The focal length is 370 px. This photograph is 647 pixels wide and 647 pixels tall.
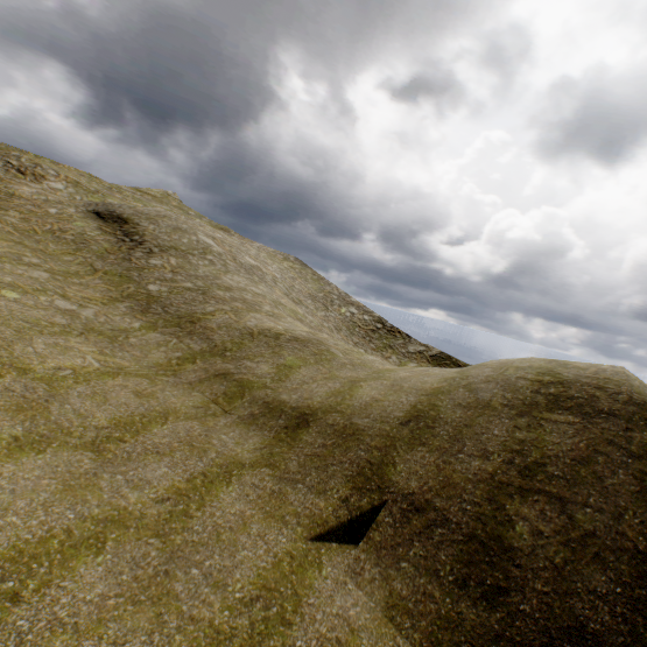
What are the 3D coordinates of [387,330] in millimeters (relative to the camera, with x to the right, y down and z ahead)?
(7091, 747, 40658)

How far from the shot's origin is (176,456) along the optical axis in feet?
33.3

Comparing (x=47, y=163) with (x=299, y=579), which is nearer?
(x=299, y=579)

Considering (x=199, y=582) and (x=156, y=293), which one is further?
(x=156, y=293)

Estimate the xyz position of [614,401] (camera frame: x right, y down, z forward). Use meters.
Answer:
(9.02, 2.41, 11.31)

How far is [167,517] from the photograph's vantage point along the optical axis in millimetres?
8385

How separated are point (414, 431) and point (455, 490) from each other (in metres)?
2.18

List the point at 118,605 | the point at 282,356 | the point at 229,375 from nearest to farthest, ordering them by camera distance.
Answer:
the point at 118,605
the point at 229,375
the point at 282,356

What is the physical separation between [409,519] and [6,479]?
8.55 meters

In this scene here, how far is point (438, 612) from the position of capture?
748 centimetres

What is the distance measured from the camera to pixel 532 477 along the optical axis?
9.59 meters

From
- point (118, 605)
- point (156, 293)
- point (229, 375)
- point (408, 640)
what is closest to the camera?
point (118, 605)

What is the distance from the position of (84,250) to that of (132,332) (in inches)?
381

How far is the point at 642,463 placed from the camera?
958 cm

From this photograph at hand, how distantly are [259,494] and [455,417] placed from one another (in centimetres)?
630

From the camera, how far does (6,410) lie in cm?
954

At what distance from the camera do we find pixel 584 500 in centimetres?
895

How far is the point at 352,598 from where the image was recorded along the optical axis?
7.64 meters

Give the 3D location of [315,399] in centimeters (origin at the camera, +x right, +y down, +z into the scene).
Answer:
(-26, 270, 1351)

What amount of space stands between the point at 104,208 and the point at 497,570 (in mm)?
34354

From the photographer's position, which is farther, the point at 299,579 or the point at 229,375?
the point at 229,375

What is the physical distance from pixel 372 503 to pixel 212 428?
208 inches

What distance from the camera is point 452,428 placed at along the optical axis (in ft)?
37.3
